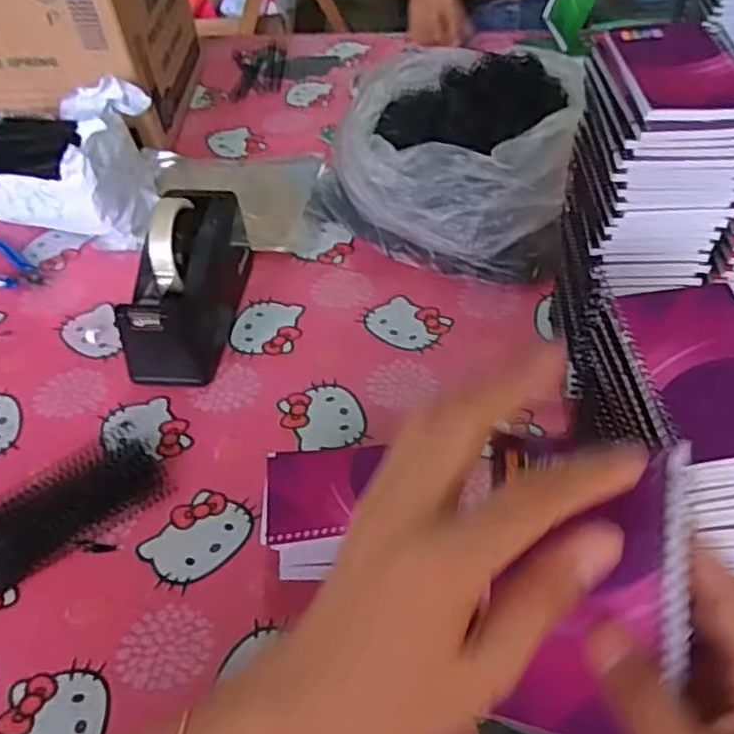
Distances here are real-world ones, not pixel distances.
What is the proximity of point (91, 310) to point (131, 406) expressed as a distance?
0.536 feet

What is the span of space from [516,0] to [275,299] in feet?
2.686

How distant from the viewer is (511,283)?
75.5cm

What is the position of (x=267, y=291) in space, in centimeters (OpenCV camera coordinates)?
(-10.8, -8.2, 78.7)

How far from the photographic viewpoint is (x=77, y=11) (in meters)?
0.870

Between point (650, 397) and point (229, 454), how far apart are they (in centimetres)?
39.3

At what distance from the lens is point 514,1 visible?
1236 mm

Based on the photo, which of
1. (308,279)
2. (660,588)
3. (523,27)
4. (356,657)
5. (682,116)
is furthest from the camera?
(523,27)

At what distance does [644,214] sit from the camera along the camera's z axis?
1.590 feet

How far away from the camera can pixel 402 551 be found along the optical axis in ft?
0.714

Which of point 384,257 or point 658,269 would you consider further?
point 384,257

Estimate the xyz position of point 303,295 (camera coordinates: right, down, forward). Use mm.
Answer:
(-68, -78, 779)

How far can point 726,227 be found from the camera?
49.8cm

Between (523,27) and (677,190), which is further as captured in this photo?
(523,27)

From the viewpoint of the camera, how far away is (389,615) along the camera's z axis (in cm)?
21.2

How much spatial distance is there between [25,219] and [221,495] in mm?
470

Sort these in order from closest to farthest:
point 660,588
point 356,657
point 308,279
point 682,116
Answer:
point 356,657 → point 660,588 → point 682,116 → point 308,279

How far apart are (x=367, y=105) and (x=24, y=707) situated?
66.7cm

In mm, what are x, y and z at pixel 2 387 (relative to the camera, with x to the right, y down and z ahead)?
(-355, 22, 717)

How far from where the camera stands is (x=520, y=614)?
0.215 m

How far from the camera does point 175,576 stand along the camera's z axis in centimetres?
54.9

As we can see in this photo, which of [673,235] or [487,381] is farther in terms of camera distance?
[487,381]

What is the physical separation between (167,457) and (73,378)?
156 millimetres
